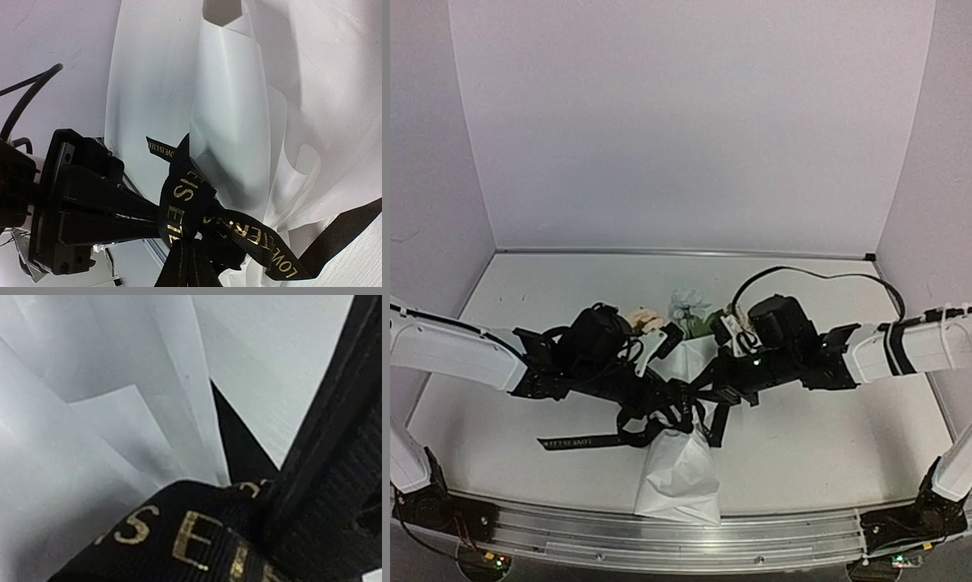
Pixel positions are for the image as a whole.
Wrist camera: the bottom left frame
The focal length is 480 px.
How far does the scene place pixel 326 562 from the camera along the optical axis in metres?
0.083

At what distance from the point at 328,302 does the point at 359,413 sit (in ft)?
0.671

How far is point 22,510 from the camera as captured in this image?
9.8 centimetres

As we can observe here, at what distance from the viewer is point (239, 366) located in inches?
8.88

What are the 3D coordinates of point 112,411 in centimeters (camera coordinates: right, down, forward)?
(-3.2, -1.1, 19.9)

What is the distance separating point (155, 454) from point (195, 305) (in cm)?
7.7

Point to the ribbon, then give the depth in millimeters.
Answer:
(216, 555), 80 millimeters

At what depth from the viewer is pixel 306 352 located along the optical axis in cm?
24.0

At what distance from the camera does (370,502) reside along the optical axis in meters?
0.085

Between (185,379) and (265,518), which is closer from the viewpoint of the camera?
(265,518)

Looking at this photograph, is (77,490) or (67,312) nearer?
(77,490)

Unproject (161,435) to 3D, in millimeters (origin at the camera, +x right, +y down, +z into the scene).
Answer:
(-13, -1, 206)

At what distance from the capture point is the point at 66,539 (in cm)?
10.4

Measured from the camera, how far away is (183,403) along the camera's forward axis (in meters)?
0.211

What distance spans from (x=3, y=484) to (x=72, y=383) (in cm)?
10.8

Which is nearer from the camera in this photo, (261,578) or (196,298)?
(261,578)

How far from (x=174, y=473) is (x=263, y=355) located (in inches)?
2.99

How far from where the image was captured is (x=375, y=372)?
6.7 cm
